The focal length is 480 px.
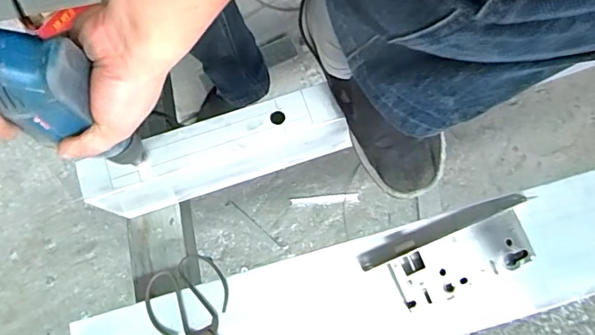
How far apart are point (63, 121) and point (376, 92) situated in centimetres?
25.4

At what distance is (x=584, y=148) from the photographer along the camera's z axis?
1.178 metres

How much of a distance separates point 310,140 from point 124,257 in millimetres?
687

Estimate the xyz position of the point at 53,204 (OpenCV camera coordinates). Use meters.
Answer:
(-0.576, 0.087, 1.129)

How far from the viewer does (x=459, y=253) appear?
604 mm

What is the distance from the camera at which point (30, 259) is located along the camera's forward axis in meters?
1.103

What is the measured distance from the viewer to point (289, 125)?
56.1 centimetres

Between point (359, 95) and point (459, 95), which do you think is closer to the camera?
point (459, 95)

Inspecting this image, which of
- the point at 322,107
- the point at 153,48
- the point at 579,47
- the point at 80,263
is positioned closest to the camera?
the point at 579,47

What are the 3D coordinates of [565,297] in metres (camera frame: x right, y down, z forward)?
(0.347, 0.168, 0.620)

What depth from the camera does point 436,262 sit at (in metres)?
0.601

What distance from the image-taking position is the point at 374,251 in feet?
2.065

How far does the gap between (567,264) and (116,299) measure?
35.03 inches

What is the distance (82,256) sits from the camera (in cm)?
109.5

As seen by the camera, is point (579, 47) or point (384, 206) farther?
point (384, 206)

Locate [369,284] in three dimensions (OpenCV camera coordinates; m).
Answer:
(0.095, 0.155, 0.632)

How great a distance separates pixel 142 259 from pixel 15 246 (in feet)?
2.041

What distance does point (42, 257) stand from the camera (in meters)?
1.101

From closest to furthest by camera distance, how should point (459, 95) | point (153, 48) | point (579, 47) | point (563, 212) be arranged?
point (579, 47) → point (153, 48) → point (459, 95) → point (563, 212)

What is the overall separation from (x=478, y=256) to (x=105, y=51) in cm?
49.0

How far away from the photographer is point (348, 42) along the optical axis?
1.453ft

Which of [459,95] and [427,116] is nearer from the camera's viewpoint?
[459,95]

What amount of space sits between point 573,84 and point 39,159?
1327 mm
